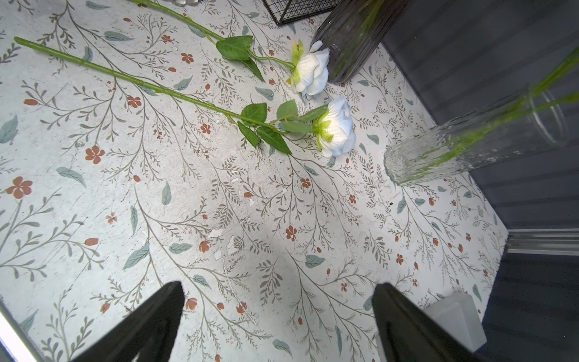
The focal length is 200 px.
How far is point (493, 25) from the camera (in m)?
0.372
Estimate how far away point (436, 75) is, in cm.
46.8
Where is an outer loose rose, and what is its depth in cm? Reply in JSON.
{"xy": [336, 127], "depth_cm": 30.0}
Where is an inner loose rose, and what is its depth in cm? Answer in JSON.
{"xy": [311, 71], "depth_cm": 30.0}
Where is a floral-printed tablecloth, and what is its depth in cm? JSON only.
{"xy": [219, 219], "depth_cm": 25.7}
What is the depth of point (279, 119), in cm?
30.3
